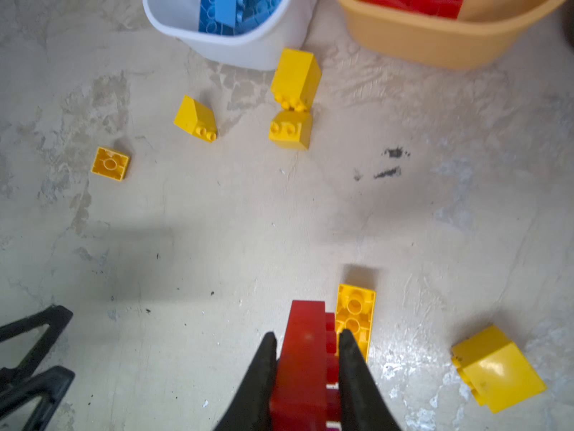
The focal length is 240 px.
[INFO] pixel 131,145 observed depth (m): 0.335
[INFO] range to pixel 390,101 (m): 0.215
[INFO] measured distance pixel 324,187 to pixel 51,381 (m): 0.232
[INFO] d(pixel 469,299, pixel 36,193) (m): 0.591
[INFO] camera-to-pixel 469,299 distance (m): 0.189
[INFO] camera range to pixel 348,59 (m): 0.230
[INFO] d(pixel 131,145, pixel 348,59) (m): 0.289
